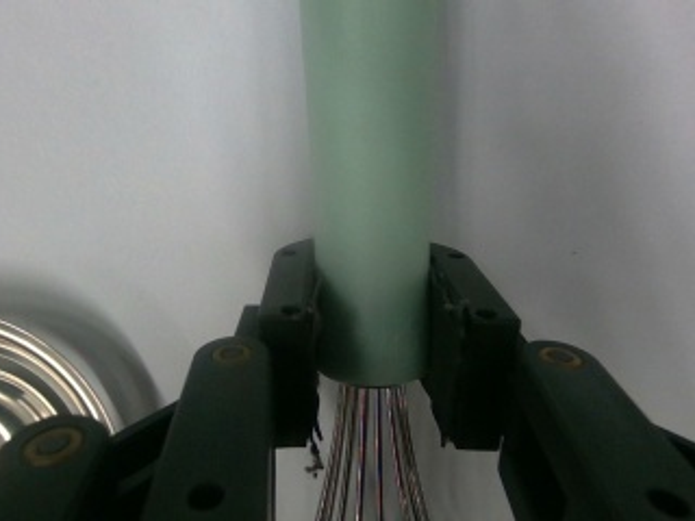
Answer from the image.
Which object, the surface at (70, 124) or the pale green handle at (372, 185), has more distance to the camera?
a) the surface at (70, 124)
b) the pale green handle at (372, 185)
a) the surface at (70, 124)

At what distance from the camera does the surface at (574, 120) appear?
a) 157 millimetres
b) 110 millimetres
b) 110 millimetres

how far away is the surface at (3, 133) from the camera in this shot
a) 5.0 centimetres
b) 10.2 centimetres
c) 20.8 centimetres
b) 10.2 centimetres

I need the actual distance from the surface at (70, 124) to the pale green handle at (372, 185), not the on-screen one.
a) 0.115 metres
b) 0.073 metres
b) 0.073 metres

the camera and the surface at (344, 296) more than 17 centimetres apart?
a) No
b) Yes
a) No

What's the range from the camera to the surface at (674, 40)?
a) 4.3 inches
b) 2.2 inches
a) 4.3 inches

